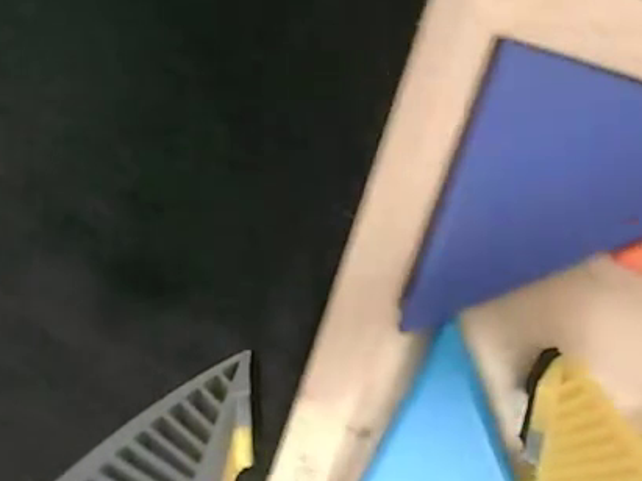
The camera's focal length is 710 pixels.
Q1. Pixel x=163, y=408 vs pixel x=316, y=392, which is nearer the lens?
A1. pixel x=163, y=408

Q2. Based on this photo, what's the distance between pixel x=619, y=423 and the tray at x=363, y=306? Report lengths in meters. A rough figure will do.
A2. 0.04

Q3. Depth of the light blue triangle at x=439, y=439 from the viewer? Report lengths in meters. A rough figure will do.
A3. 0.13

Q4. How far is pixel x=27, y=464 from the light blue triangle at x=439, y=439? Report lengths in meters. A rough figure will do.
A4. 0.08

